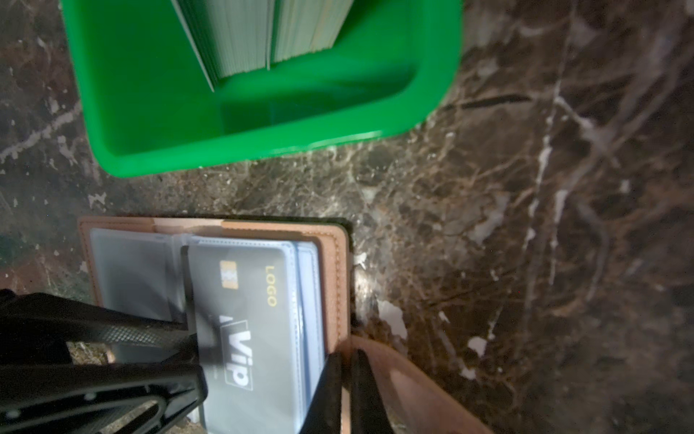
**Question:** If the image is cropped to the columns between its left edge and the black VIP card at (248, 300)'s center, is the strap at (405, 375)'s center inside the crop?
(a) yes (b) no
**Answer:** b

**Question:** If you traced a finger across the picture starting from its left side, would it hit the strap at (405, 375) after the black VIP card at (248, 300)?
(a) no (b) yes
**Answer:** b

